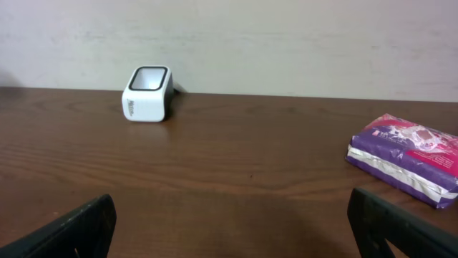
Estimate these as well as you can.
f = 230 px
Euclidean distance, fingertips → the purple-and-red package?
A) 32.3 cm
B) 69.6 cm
A
